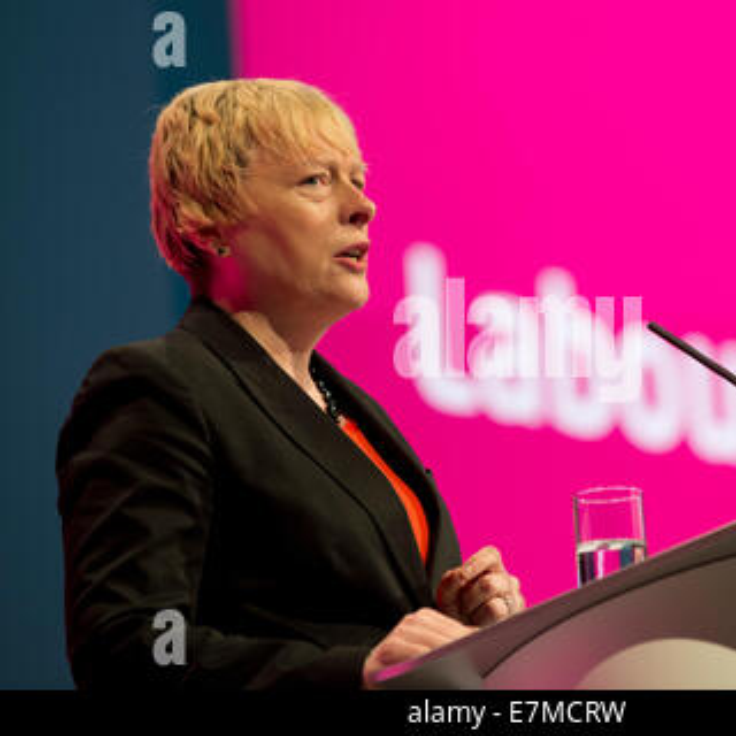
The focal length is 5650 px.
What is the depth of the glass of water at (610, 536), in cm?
520.7
